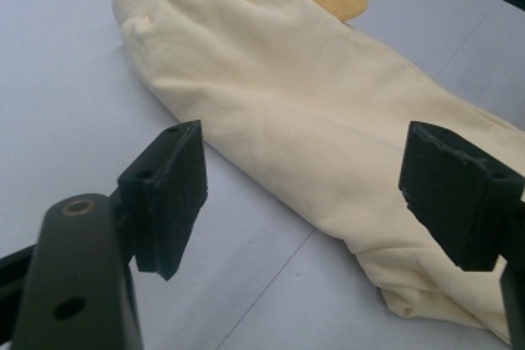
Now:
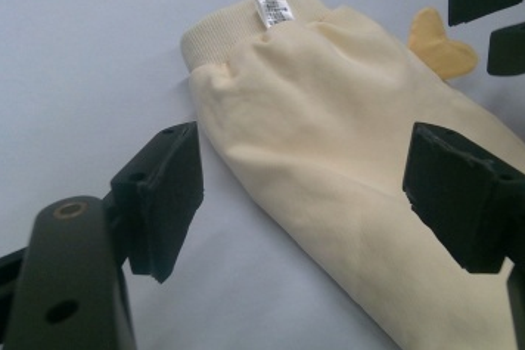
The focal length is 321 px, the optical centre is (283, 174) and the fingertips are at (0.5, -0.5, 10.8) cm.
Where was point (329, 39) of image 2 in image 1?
out of view
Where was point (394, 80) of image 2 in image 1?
[291, 19]
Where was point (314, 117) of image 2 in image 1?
[226, 52]
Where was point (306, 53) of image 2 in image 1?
[211, 0]
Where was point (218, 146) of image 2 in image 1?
[145, 79]
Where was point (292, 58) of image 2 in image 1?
[199, 4]
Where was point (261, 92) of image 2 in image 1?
[176, 33]
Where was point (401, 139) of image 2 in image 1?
[305, 68]
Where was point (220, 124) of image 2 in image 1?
[145, 62]
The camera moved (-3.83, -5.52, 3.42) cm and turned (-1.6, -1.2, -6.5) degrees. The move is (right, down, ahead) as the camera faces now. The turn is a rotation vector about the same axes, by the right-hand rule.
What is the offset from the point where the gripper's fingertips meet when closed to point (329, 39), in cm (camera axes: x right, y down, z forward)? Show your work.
Match in image 1: out of view, so can't triangulate
Estimated depth ≈ 16.7 cm
Right of the camera = (x − centre x) × depth ÷ focal length = (329 − 283) × 16.7 ÷ 321 = 2.4 cm
Down from the camera = (y − centre y) × depth ÷ focal length = (39 − 174) × 16.7 ÷ 321 = -7.0 cm
From the fingertips = (right, down, depth) − fingertips = (2.4, -7.0, 16.7) − (0.5, -0.5, 10.8) = (1.9, -6.5, 5.9) cm
Is that point where the fingertips would close? no
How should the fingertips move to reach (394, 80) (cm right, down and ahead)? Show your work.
Match in image 1: (291, 19)
Lens distortion: small
Corrected for the turn = (291, 19) rotated by (1.6, 1.2, 6.5) degrees = (316, 10)
Disparity in x = 316 − 394 = -78 px
Pixels from centre = 316 − 283 = 33 px
Depth = (focal length × move right − pixels from centre × move ahead) ÷ disparity = (321 × (-3.83) − 33 × 3.42) ÷ (-78) = (-1229.43 − 112.86) ÷ (-78) = -1342.29 ÷ (-78) = 17.2 cm
Right of the camera = (x − centre x) × depth ÷ focal length = (394 − 283) × 17.2 ÷ 321 = 5.9 cm
Down from the camera = (y − centre y) × depth ÷ focal length = (80 − 174) × 17.2 ÷ 321 = -5.0 cm
From the fingertips = (right, down, depth) − fingertips = (5.9, -5.0, 17.2) − (0.5, -0.5, 10.8) = (5.4, -4.5, 6.4) cm
Is that point where the fingertips would close? no
